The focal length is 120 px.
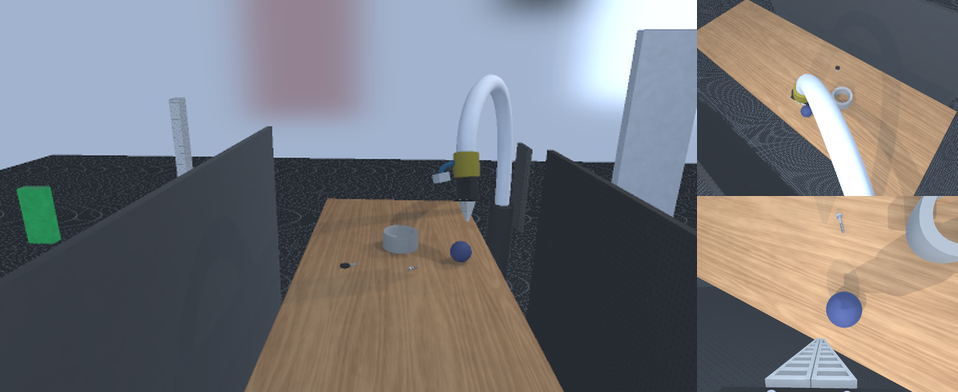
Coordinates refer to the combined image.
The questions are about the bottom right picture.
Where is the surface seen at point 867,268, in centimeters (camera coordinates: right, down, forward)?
(6.8, -4.2, 19.8)

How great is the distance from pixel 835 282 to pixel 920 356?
182mm

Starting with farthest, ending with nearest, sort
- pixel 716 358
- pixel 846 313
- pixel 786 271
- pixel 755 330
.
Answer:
pixel 755 330
pixel 716 358
pixel 786 271
pixel 846 313

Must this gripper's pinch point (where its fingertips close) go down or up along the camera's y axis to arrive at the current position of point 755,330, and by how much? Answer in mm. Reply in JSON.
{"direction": "down", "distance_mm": 149}

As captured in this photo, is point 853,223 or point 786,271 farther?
point 786,271

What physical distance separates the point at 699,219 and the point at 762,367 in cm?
50.7

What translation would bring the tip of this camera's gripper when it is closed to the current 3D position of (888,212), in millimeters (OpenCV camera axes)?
(98, -166, 68)

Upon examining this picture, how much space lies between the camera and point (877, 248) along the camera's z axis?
0.621ft

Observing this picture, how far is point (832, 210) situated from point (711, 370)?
58.5cm

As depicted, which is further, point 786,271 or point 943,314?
point 786,271

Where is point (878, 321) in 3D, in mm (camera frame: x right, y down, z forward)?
(87, 46, 203)

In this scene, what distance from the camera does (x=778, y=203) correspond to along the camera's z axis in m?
0.235

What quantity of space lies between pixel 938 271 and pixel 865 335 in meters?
0.146

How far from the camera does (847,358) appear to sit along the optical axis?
2.151 feet

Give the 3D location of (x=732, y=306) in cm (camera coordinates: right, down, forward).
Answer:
(-61.4, 8.1, 76.8)

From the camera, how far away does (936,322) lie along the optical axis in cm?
17.7

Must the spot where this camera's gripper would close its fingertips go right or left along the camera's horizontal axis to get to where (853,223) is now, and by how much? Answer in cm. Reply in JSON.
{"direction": "right", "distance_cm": 4.9}

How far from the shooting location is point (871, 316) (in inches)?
8.07

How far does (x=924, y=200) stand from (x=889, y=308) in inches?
5.57

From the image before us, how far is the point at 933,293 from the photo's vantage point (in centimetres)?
17.4

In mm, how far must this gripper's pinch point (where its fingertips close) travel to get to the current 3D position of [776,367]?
479

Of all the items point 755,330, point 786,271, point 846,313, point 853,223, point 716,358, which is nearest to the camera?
point 846,313

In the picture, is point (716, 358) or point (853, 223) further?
point (716, 358)

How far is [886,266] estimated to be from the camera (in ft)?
0.618

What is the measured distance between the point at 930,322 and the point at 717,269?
479 mm

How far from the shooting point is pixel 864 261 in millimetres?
198

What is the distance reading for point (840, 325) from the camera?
0.564 ft
